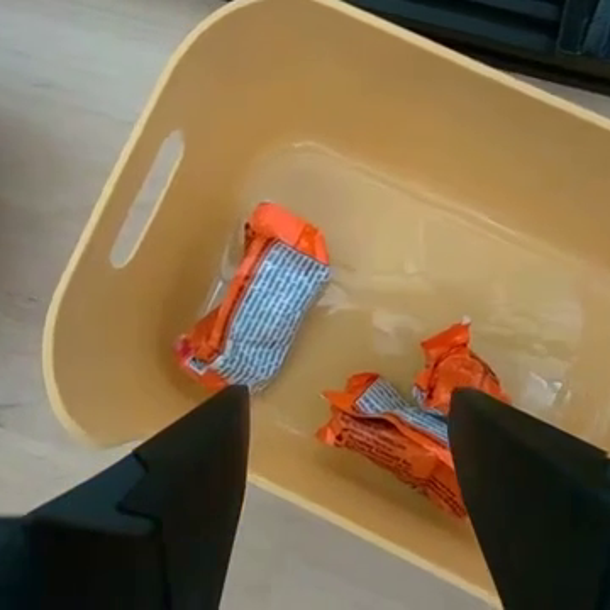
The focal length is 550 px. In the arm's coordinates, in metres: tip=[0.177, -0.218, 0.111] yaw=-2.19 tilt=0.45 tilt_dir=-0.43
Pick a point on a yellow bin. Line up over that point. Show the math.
Yellow bin: pixel (263, 102)
Spot straight below the gripper: (354, 379)
Error right in the picture ≈ -0.031 m
Error up in the picture ≈ 0.099 m
Picture right, in the arm's axes = (cos(yaw), sin(yaw)) = (cos(-2.19), sin(-2.19)) = (-0.580, -0.814)
Picture up, in the arm's axes = (-sin(yaw), cos(yaw)) = (0.814, -0.580)
Move = error right · picture right + error up · picture up = -0.031 · (-0.580, -0.814) + 0.099 · (0.814, -0.580) = (0.099, -0.032) m
New position = tip + move = (0.177, -0.218) + (0.099, -0.032) = (0.276, -0.250) m
Length of the move = √(0.099² + (-0.032)²) = 0.104 m
Already lined up (within 0.02 m)? 0.104 ≥ 0.02, so no
